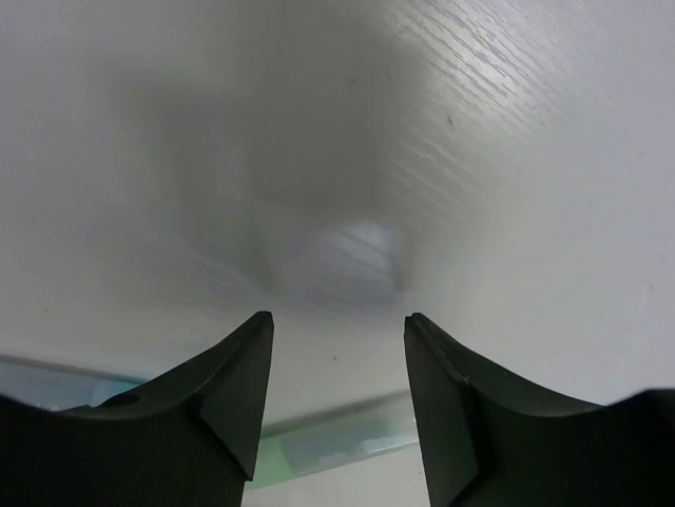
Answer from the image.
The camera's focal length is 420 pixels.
- I need to know: is the spot at pixel [59, 92] nearer the camera than the spot at pixel [138, 270] is?
a. Yes b. No
- a. Yes
- Is the spot at pixel [415, 355] more remote from the camera than the spot at pixel [110, 273]?
a. No b. Yes
- a. No
- What distance is the spot at pixel [563, 152] from the camera at?
a. 42.9 cm b. 23.0 cm c. 12.3 cm d. 6.6 cm
- c. 12.3 cm
- Find the distance between the spot at pixel [110, 273] and the spot at pixel [59, 92].
a. 6.3 cm b. 3.4 cm
- a. 6.3 cm
